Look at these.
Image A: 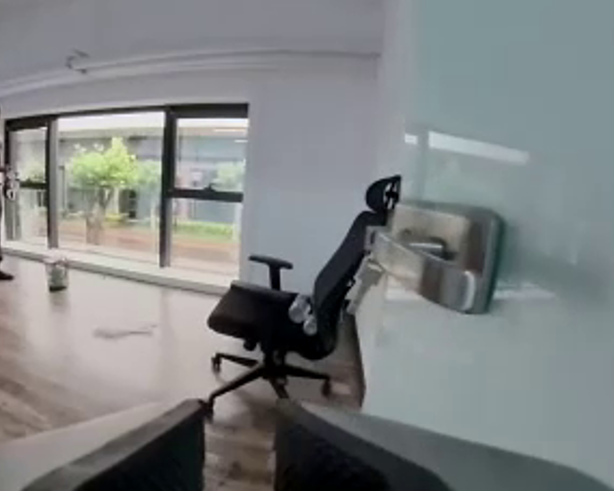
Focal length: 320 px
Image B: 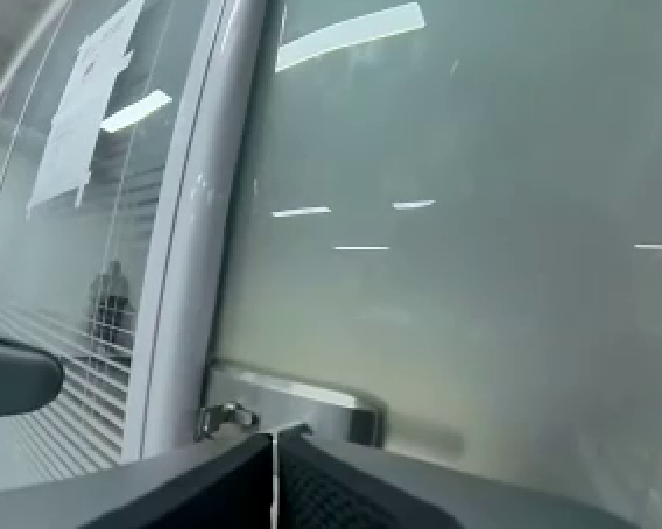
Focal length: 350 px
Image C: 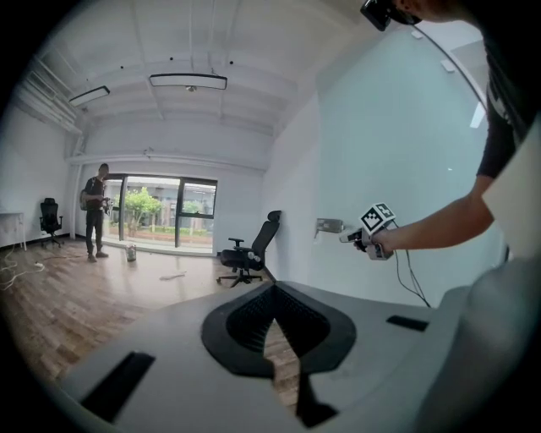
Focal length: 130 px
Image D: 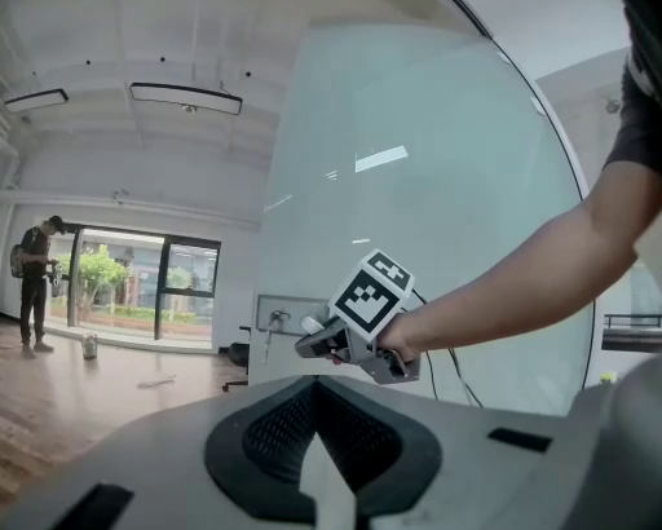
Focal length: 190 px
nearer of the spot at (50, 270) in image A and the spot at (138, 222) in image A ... spot at (50, 270) in image A
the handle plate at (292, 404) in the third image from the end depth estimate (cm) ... 26
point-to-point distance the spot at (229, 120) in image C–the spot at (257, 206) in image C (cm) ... 233
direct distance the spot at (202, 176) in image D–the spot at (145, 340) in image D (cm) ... 292
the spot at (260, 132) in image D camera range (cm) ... 259
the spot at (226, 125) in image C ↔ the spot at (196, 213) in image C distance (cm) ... 237
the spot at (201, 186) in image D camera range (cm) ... 264
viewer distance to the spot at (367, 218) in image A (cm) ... 166
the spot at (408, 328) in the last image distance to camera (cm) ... 22
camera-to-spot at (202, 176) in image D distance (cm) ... 266
